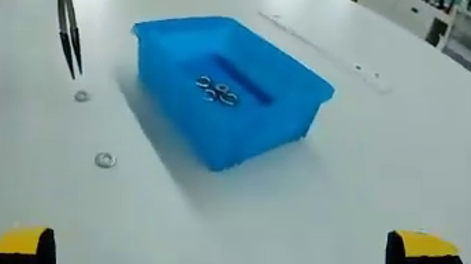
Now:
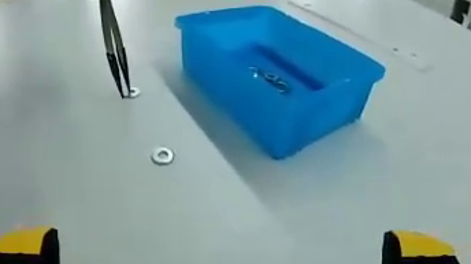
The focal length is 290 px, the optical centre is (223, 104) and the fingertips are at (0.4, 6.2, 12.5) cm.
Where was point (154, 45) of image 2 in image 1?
[114, 48]
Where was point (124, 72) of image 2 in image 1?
[77, 55]
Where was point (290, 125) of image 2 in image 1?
[232, 138]
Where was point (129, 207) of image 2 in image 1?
[69, 206]
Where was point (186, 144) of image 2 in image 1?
[130, 149]
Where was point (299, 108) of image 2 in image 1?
[243, 122]
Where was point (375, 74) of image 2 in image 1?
[324, 94]
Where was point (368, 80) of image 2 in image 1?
[317, 99]
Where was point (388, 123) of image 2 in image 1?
[338, 143]
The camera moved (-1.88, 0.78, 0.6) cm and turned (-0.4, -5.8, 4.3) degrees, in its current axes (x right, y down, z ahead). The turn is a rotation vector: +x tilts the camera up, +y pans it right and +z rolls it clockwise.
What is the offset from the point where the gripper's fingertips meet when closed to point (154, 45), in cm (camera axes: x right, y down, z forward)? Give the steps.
Match in image 1: (114, 48)
Lens distortion: too large to triangulate
Estimated depth: about 34.0 cm
Right of the camera: about -8.4 cm
Down from the camera: about -7.1 cm
Offset = (right, down, depth) - fingertips = (-8.4, -7.1, 34.0) - (0.4, 6.2, 12.5) = (-8.8, -13.3, 21.5) cm
Between the fingers? no
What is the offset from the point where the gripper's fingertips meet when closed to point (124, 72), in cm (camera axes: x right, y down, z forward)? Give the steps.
Match in image 1: (77, 55)
Lens distortion: too large to triangulate
Estimated depth: about 22.8 cm
Right of the camera: about -8.1 cm
Down from the camera: about -2.6 cm
Offset = (right, down, depth) - fingertips = (-8.1, -2.6, 22.8) - (0.4, 6.2, 12.5) = (-8.5, -8.8, 10.3) cm
Between the fingers? no
